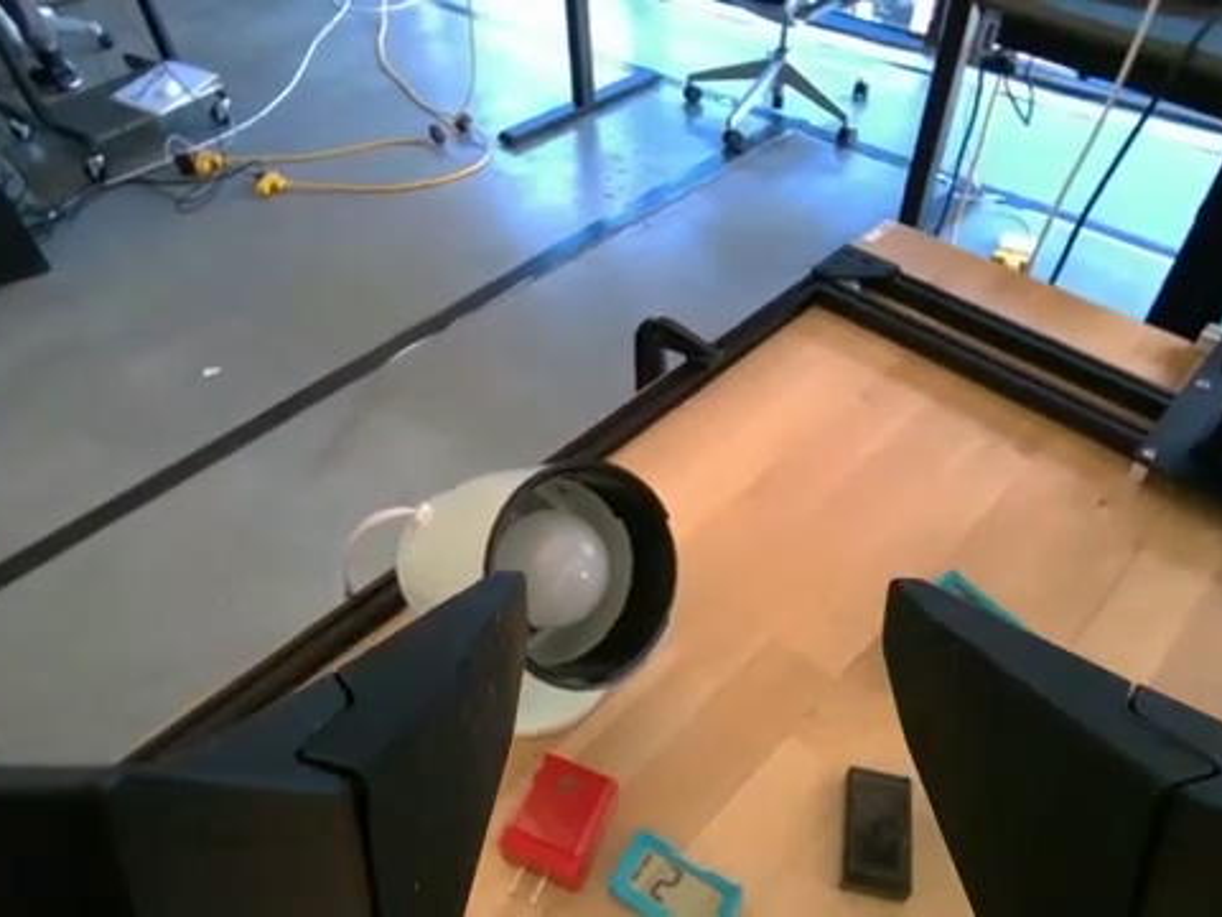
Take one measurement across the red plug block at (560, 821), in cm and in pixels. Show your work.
Physical span ≈ 4.4 cm
Opposite edges: (522, 805), (600, 838)
Span in pixels = √((600 − 522)² + (838 − 805)²) = 85 px
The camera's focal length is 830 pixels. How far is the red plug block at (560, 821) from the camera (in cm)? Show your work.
Depth = focal length × physical span / span in pixels = 830 × 4.4 / 85 = 43.0 cm
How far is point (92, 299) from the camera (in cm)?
231.8
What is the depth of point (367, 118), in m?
3.047
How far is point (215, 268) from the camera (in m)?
2.410
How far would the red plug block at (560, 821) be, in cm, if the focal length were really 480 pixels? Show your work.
Depth = focal length × physical span / span in pixels = 480 × 4.4 / 85 = 24.8 cm
